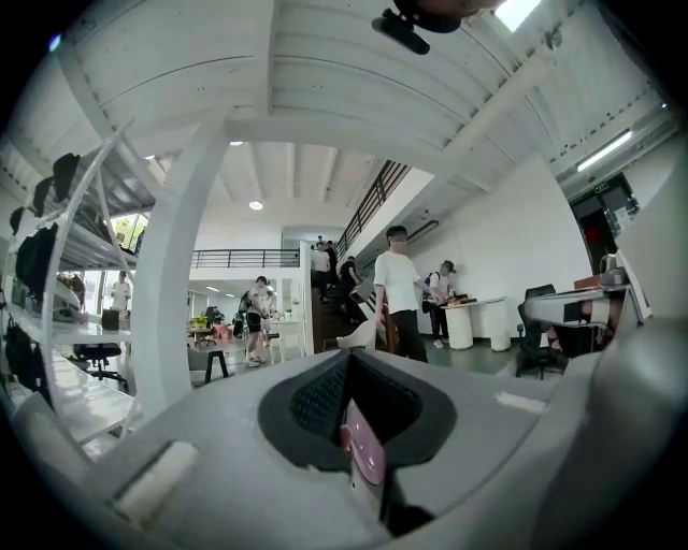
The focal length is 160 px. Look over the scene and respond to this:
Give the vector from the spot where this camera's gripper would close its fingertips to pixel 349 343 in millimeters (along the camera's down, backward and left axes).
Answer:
(568, -1179, -20)

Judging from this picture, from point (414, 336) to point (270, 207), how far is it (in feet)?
21.511

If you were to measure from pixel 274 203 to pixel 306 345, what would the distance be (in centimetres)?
567.8

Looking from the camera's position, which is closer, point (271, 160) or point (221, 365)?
point (221, 365)

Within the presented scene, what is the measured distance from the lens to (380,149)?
1.388m

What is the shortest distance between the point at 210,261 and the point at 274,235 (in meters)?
2.765

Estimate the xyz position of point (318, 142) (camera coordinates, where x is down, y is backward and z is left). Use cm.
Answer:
(-116.7, -124.7, 25.4)

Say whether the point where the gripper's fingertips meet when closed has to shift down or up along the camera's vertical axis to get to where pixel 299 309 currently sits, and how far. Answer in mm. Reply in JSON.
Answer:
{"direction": "down", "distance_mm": 724}

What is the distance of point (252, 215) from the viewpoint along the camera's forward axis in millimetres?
5691

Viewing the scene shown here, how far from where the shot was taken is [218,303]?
5.249 meters

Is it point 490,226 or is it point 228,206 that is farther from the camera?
point 228,206

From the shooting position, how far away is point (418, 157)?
58.30 inches

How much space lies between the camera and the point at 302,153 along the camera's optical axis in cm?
397.4

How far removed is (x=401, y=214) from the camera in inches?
100.57

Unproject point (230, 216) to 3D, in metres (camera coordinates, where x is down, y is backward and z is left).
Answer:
(-2.111, -5.459, 4.598)

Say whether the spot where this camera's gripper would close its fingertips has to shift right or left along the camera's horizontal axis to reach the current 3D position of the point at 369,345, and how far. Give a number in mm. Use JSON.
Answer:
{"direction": "right", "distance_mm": 155}

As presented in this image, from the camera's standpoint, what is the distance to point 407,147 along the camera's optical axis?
137.7cm

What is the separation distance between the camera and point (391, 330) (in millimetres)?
2843

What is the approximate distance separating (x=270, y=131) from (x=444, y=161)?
1875 millimetres

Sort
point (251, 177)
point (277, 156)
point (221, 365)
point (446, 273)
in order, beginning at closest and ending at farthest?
1. point (221, 365)
2. point (446, 273)
3. point (277, 156)
4. point (251, 177)

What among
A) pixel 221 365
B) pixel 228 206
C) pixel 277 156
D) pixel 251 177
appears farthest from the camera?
pixel 228 206

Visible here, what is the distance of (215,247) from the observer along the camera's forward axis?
17.294 feet

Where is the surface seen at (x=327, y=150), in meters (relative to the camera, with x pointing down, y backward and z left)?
(-3.389, -3.997, 0.547)

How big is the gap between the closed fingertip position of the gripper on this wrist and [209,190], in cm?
141.6

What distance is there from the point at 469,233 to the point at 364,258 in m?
2.807

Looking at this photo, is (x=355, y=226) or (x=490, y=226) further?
(x=355, y=226)

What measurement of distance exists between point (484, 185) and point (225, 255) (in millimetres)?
7639
